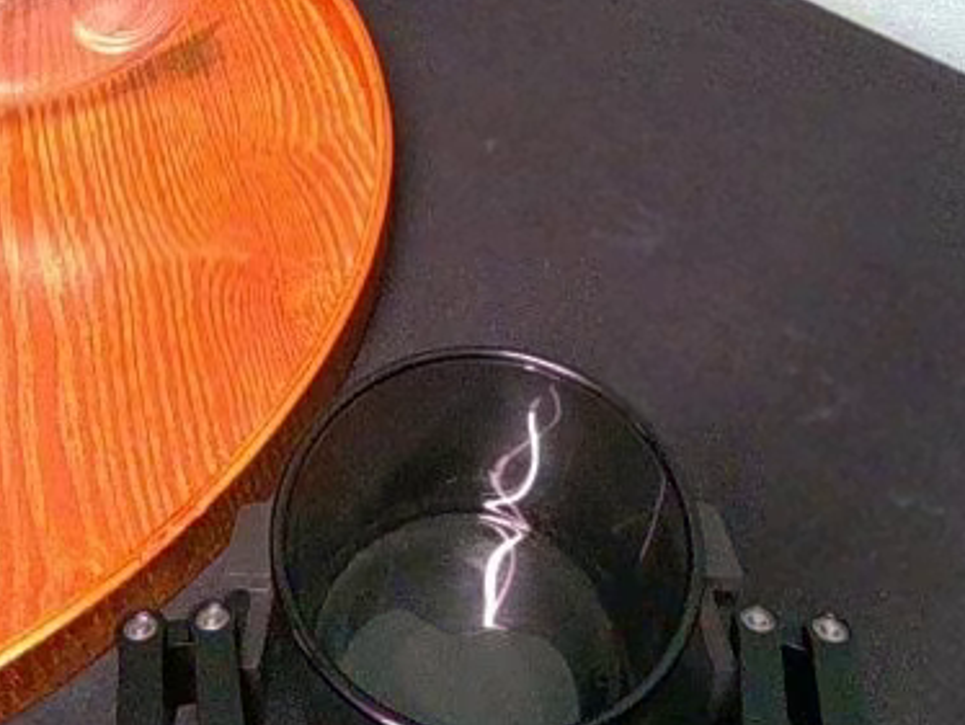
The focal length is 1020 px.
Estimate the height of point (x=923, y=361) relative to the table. 0.0 cm
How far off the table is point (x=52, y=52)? 3.0 cm
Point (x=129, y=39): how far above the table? 3.1 cm
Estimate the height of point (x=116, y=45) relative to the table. 3.0 cm
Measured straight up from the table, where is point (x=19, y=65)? 2.7 cm
